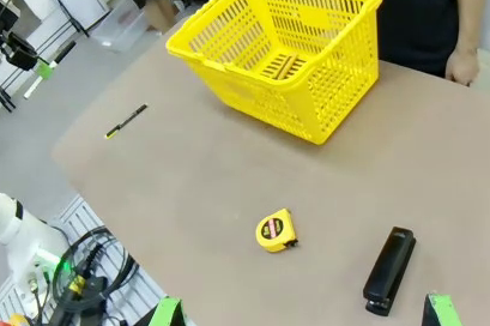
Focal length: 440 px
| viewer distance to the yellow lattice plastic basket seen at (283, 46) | 94.4 centimetres |
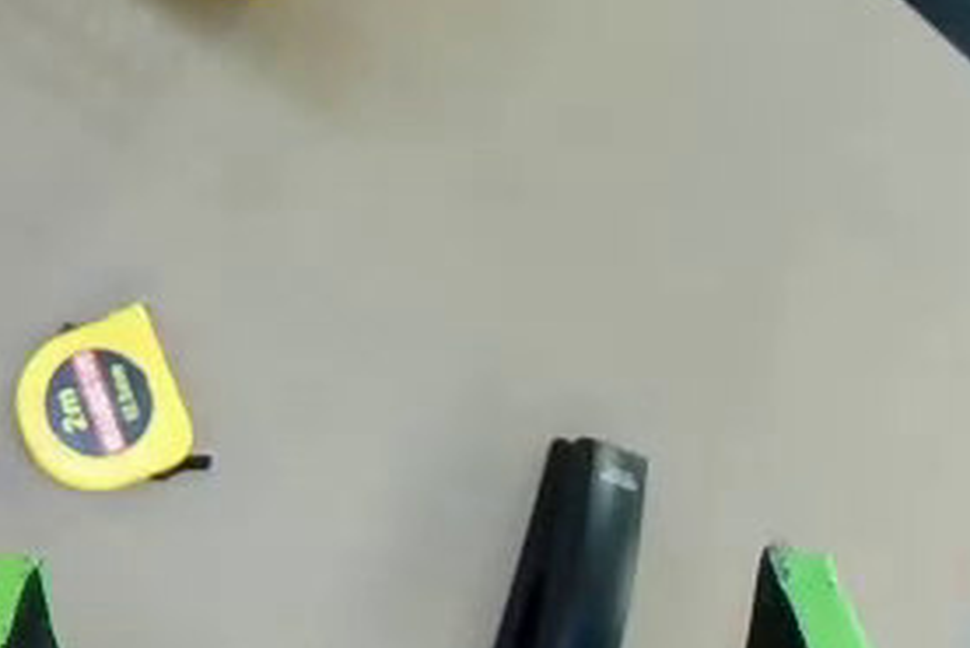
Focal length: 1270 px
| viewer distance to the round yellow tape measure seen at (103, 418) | 41.4 centimetres |
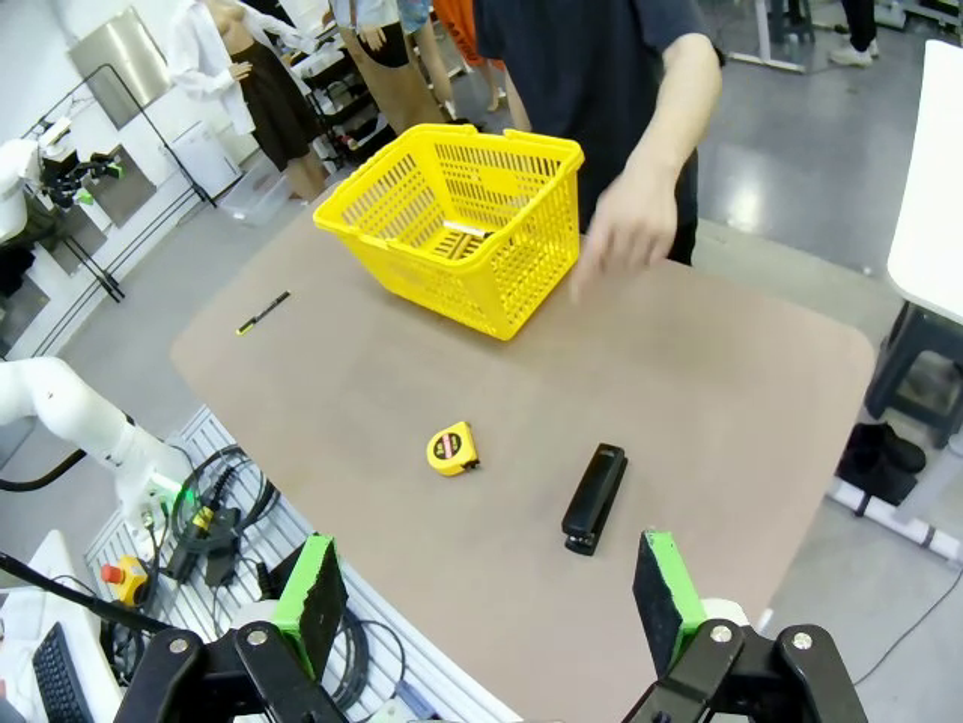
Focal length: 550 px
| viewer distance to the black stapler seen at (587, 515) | 53.9 centimetres |
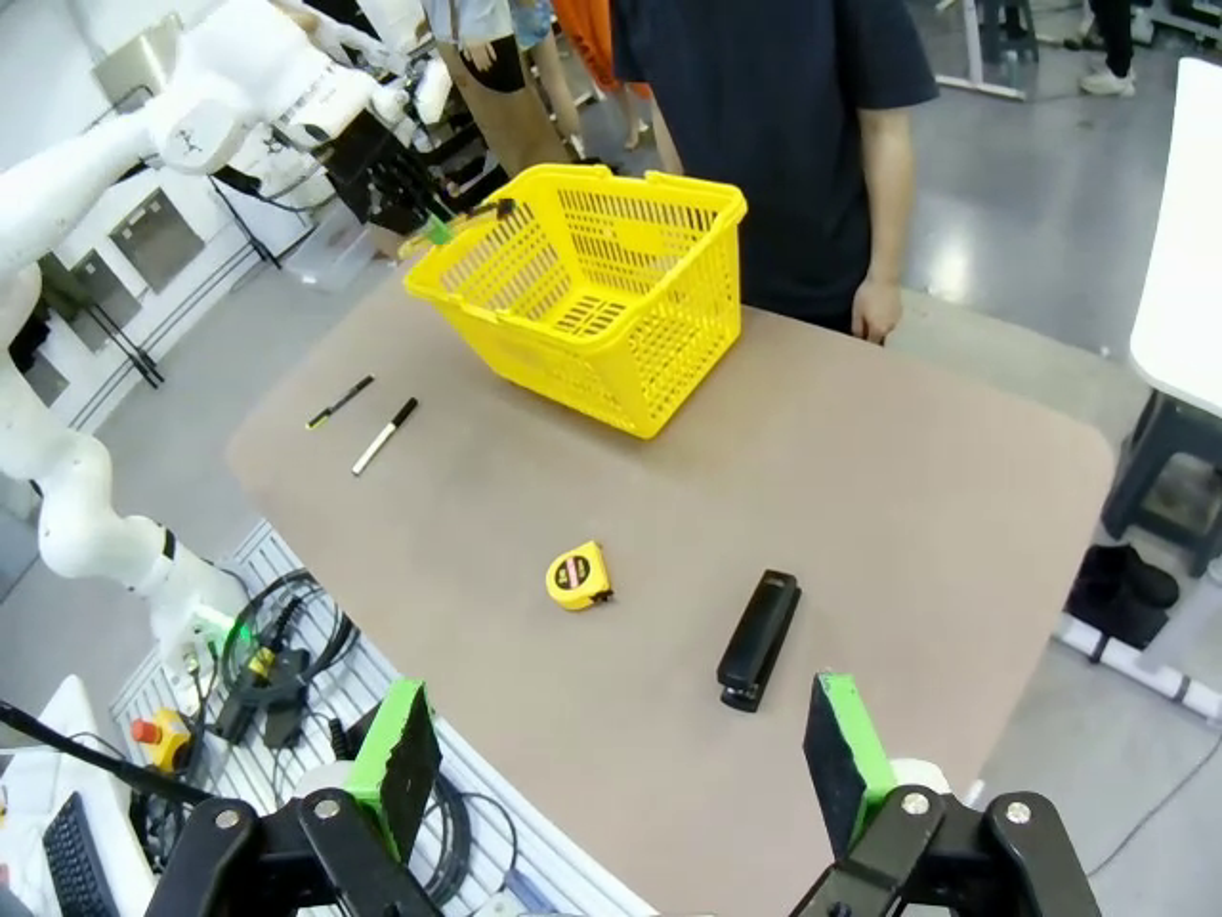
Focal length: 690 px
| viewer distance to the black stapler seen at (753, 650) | 54.4 centimetres |
